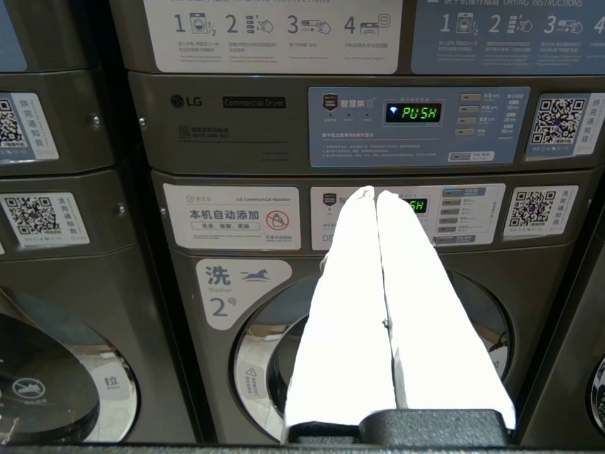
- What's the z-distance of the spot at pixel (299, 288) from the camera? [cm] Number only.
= 67.7
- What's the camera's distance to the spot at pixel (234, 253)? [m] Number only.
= 0.639
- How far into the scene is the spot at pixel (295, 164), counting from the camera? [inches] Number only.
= 21.9
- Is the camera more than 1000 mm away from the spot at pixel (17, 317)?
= no
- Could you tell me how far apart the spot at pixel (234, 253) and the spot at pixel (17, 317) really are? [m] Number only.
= 0.398
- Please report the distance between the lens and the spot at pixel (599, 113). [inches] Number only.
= 20.6
